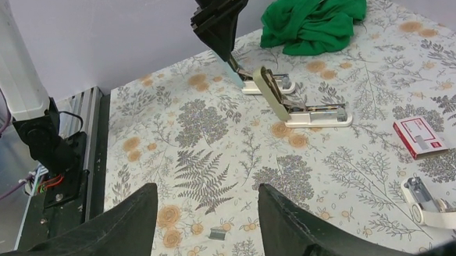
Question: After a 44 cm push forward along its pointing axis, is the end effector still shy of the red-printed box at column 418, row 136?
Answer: Nope

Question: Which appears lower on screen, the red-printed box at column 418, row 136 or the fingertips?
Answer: The fingertips

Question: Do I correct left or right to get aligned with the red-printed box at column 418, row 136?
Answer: right

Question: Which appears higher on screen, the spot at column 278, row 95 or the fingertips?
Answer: The spot at column 278, row 95

